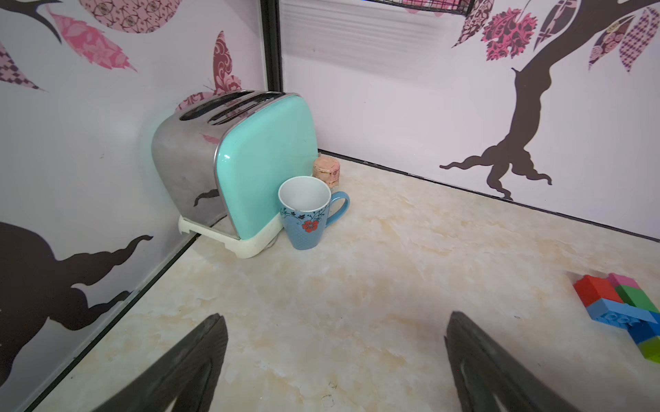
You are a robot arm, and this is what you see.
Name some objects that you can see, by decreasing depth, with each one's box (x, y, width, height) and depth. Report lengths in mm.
- blue floral mug: [278, 176, 72, 74]; 404 mm
- small pink box: [312, 156, 28, 33]; 398 mm
- colorful toy block: [573, 275, 51, 32]; 375 mm
- turquoise toaster: [152, 90, 166, 168]; 299 mm

